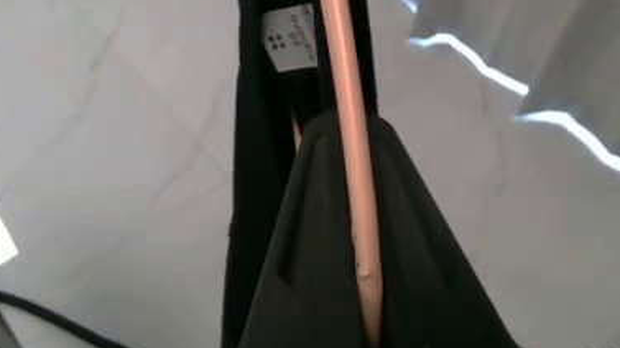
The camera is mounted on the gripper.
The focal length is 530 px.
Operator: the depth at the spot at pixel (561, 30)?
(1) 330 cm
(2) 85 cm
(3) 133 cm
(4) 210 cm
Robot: 3
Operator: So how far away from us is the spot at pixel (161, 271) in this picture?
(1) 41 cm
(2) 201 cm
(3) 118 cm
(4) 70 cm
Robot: 3
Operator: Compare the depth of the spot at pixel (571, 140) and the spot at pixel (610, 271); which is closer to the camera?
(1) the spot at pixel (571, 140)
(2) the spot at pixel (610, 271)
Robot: 2
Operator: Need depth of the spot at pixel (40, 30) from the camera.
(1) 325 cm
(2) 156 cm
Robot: 2
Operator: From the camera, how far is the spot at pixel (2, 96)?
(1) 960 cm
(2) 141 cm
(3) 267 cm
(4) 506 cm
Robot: 2
